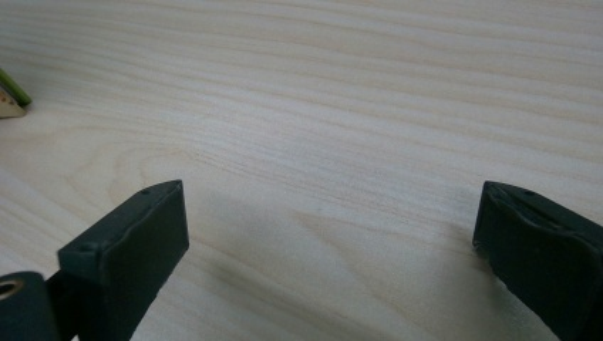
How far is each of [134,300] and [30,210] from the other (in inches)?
4.05

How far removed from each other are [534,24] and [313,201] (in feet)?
0.46

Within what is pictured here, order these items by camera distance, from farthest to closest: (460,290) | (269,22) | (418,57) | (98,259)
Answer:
(269,22)
(418,57)
(460,290)
(98,259)

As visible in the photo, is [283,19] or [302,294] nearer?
[302,294]

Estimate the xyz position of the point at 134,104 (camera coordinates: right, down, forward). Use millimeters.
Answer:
(-83, -34, 154)

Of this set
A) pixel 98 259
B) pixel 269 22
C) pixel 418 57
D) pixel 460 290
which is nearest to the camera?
pixel 98 259

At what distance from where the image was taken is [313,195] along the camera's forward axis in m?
0.12

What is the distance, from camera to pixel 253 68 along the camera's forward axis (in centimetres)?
15.4

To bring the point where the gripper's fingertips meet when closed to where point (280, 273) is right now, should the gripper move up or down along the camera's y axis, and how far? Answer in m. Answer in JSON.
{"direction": "down", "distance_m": 0.027}

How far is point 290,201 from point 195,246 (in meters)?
0.04

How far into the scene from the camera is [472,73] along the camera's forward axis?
138 mm

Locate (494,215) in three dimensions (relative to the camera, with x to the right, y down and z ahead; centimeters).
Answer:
(5.0, 1.1, 7.9)

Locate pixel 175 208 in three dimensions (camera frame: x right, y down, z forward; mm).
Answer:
(-33, 10, 81)

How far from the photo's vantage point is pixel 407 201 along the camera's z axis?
11.3cm

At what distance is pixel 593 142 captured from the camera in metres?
0.12

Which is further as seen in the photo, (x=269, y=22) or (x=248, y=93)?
(x=269, y=22)

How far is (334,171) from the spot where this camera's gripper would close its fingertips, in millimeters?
13

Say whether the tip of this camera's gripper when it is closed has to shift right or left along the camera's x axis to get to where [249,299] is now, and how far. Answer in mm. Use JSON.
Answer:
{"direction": "left", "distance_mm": 26}

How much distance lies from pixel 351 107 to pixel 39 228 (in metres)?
0.14

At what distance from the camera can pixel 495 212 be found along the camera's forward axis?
0.258ft

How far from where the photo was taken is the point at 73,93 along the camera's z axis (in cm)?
16.3

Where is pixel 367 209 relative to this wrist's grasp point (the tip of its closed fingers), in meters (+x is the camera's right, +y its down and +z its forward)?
(0.016, 0.006, 0.001)

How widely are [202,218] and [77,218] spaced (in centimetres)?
5.4

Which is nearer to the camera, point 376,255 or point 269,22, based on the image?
point 376,255

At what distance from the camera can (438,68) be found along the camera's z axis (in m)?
0.14

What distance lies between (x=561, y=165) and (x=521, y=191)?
5.4cm

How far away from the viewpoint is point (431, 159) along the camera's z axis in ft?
0.39
